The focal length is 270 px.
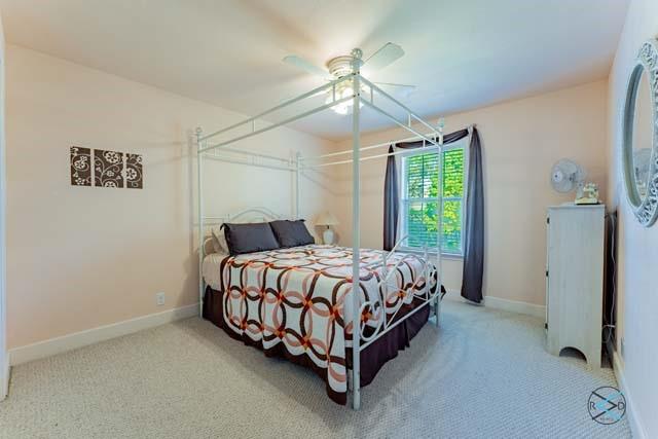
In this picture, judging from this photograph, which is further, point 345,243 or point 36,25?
point 345,243

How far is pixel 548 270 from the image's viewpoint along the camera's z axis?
2.21 m

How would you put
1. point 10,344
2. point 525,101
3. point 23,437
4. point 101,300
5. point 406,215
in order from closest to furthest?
point 23,437, point 10,344, point 101,300, point 525,101, point 406,215

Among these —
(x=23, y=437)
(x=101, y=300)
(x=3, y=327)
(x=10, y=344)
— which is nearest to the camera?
(x=23, y=437)

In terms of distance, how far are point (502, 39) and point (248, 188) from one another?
9.67 ft

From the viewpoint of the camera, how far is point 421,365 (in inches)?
81.0

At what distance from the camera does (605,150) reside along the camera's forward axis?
2.63 meters

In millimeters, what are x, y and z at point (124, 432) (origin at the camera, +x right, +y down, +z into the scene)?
(-1078, 1124, 1439)

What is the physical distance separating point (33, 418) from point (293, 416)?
1460 mm

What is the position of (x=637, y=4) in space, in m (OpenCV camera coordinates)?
(1.71, -1.19, 1.51)

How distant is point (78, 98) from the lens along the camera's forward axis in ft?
7.65

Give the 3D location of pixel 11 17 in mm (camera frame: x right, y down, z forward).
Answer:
(-2062, -1310, 1772)

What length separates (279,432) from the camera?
1.44m

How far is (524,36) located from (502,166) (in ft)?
5.08

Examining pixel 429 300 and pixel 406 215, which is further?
pixel 406 215

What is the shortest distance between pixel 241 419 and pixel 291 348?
1.73 ft

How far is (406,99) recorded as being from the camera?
3.04 meters

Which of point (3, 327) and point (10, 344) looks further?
point (10, 344)

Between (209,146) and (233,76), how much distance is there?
36.5 inches

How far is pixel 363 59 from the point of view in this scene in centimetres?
221

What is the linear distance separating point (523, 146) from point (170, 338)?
4.15m

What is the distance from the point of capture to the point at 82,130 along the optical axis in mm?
2352

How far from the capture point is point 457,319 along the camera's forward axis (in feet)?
9.64
